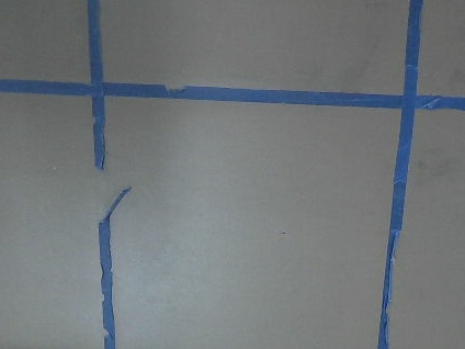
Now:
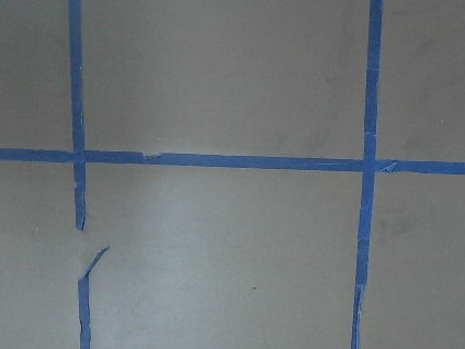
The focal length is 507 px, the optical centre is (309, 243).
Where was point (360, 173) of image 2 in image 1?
[399, 110]
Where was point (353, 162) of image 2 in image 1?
[392, 98]
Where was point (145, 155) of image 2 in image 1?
[168, 88]
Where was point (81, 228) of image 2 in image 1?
[101, 168]
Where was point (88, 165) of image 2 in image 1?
[107, 99]
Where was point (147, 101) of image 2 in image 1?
[170, 28]
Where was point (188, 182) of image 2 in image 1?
[214, 119]
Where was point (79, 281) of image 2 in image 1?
[100, 224]
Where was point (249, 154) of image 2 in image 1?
[280, 88]
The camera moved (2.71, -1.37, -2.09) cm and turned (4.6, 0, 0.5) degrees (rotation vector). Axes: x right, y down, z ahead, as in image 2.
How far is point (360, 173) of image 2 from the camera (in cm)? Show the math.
Match in image 1: (399, 110)
Lens distortion: small
Without the rotation = (399, 110) rotated by (-4.6, 0, -0.5) degrees = (396, 152)
Parallax in x = 396 - 360 = 36 px
Pixels from centre = 396 - 309 = 87 px
Depth = (focal length · move right - pixels from centre · move ahead) / parallax = (507 · 2.71 - 87 · (-2.09)) / 36 = (1373.97 - (-181.83)) / 36 = 1555.8 / 36 = 43.2 cm
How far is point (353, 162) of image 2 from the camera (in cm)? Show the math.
Match in image 1: (392, 98)
Lens distortion: small
Without the rotation = (392, 98) rotated by (-4.6, 0, -0.5) degrees = (389, 140)
Parallax in x = 389 - 353 = 36 px
Pixels from centre = 389 - 309 = 80 px
Depth = (focal length · move right - pixels from centre · move ahead) / parallax = (507 · 2.71 - 80 · (-2.09)) / 36 = (1373.97 - (-167.2)) / 36 = 1541.17 / 36 = 42.8 cm
